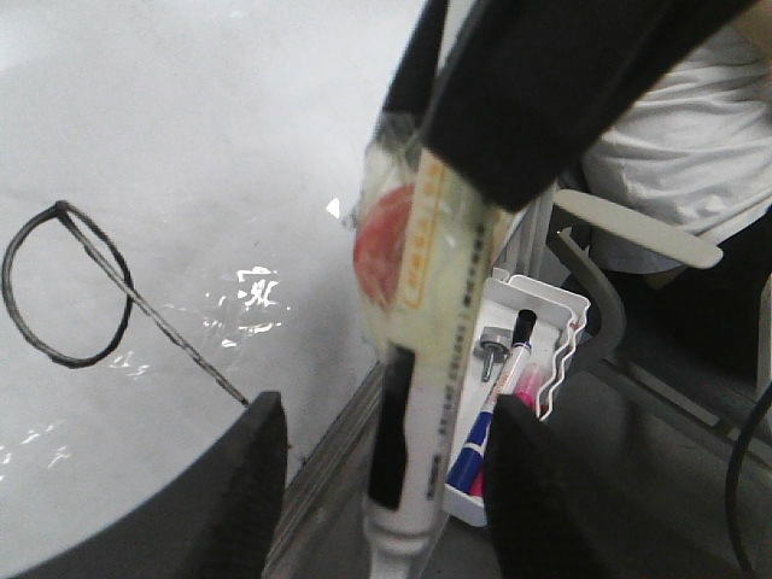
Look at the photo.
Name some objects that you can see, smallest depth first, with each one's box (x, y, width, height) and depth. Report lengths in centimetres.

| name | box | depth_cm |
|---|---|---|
| blue marker | [448, 310, 89, 183] | 40.1 |
| gray metal screw | [479, 327, 34, 55] | 48.4 |
| white plastic tray | [444, 275, 146, 252] | 52.6 |
| gray chair | [545, 189, 227, 291] | 92.5 |

